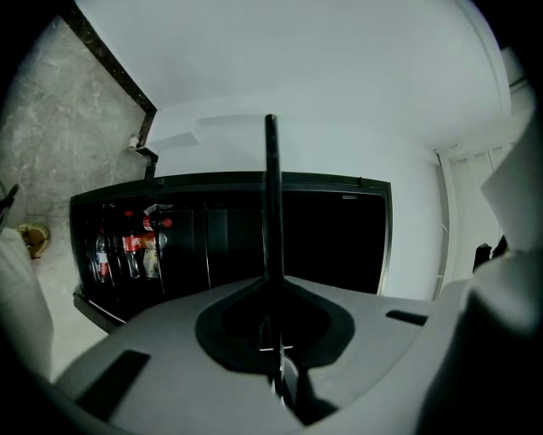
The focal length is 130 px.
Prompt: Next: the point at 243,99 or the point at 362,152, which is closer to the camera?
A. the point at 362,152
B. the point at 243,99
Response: B

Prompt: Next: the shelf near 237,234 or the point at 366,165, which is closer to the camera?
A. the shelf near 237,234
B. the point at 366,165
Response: A

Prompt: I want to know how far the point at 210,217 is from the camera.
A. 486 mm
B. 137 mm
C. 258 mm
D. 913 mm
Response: A

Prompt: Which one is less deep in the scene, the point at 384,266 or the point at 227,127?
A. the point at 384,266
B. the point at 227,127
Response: A

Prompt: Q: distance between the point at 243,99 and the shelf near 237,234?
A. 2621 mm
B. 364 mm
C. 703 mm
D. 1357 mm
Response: C

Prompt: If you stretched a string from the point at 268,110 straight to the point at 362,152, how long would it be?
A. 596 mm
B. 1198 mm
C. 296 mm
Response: A

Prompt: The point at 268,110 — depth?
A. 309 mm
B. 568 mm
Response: B

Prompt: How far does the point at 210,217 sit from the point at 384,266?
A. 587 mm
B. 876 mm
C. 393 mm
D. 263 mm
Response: A

